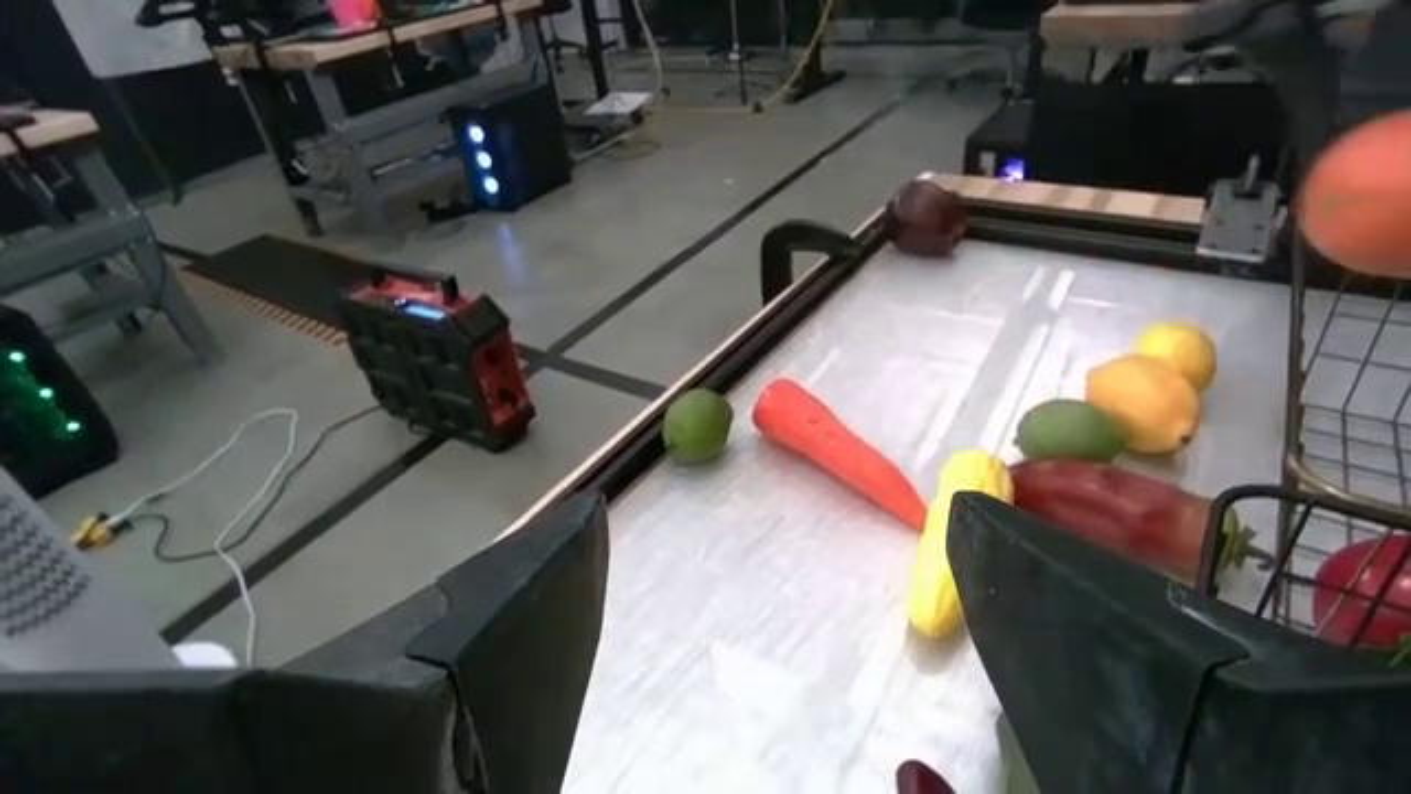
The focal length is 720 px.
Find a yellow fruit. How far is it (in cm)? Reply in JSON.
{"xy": [1138, 389], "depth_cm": 43.8}
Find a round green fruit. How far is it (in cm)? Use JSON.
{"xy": [697, 420], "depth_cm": 48.0}
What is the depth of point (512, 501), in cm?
170.9
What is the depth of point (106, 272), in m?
2.612
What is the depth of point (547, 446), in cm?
187.0
